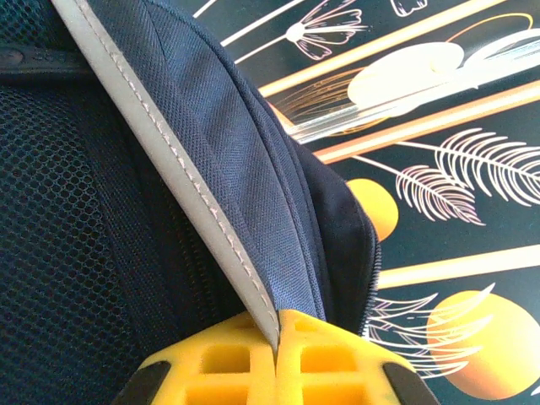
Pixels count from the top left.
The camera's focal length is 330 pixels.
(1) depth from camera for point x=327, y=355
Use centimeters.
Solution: 7.2 cm
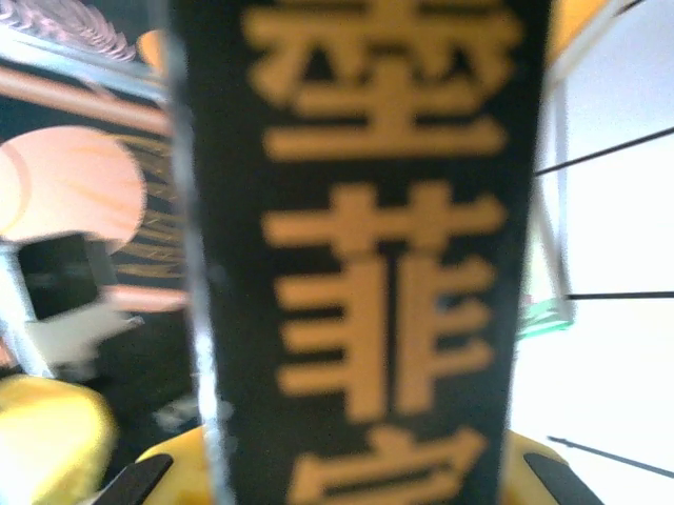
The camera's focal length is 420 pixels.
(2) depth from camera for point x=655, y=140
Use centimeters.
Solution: 25.8 cm
